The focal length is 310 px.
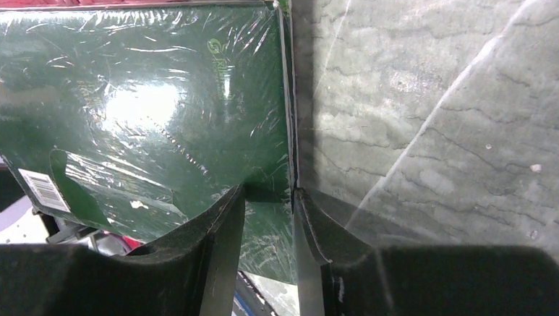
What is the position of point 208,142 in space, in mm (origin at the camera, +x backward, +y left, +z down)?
(-141, 32, -7)

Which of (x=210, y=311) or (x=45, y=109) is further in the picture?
(x=45, y=109)

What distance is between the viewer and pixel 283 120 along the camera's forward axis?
122mm

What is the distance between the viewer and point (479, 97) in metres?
0.074

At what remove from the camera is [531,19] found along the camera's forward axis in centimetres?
6.1

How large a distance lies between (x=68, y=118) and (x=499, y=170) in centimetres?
19.1

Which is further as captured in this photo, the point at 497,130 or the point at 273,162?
the point at 273,162

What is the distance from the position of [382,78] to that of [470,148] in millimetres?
31

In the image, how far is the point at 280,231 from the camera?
15.8 cm

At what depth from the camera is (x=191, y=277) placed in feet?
0.210

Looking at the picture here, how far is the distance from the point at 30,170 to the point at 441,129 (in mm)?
249

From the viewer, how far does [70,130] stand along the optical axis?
17.1 cm

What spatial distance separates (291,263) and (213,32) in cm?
12.2

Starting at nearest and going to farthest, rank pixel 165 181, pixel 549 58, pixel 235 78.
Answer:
pixel 549 58 < pixel 235 78 < pixel 165 181

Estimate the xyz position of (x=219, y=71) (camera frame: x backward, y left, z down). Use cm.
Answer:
(-12.0, 2.3, -3.3)

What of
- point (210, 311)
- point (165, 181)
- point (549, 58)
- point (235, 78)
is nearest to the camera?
point (549, 58)

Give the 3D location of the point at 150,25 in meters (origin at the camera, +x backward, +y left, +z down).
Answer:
(-0.120, 0.050, -0.051)

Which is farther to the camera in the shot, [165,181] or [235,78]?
[165,181]

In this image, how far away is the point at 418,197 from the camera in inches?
3.95

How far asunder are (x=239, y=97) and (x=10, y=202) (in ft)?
0.910

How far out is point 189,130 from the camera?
14.1 cm

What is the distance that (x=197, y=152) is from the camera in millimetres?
147
